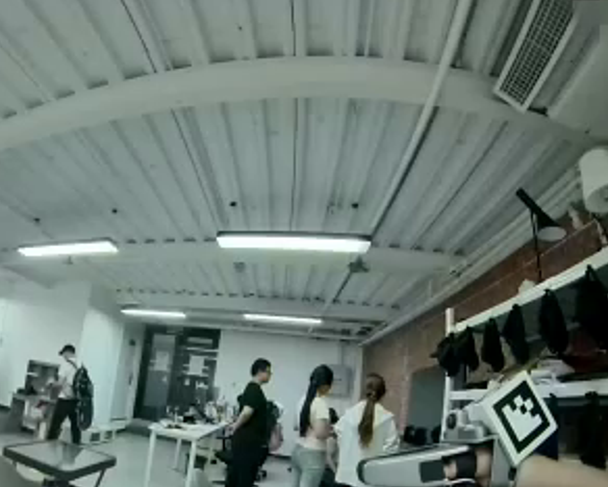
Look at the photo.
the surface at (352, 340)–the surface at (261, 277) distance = 231 cm
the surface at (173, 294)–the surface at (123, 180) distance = 305 cm
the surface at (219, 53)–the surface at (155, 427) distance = 359 cm
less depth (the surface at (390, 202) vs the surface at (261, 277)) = the surface at (390, 202)
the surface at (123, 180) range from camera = 254 cm
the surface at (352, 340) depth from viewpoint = 589 cm
